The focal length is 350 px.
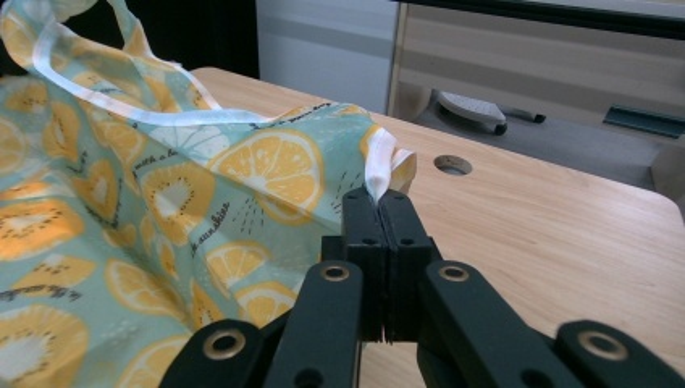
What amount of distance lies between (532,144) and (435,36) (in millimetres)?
782

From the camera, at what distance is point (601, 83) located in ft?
3.797

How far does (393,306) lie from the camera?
3.17 inches

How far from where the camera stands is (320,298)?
0.206 feet

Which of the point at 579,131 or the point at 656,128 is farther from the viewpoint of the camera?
the point at 579,131

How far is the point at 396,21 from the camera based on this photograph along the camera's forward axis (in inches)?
54.14

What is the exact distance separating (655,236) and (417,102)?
159.9cm

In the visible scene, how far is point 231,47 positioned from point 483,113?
4.152 feet

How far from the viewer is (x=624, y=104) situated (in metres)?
1.154

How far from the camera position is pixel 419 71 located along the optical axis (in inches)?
57.44

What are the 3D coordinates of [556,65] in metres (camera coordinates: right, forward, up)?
(0.740, 1.201, 0.441)

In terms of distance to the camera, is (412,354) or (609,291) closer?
(412,354)

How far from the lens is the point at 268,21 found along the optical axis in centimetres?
160.7

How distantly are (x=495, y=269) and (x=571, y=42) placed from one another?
1.181 m

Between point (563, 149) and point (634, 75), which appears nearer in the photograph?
point (634, 75)

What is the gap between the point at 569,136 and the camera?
5.984 feet

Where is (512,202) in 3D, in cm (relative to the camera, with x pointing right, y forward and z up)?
(19.3, 39.5, -1.1)

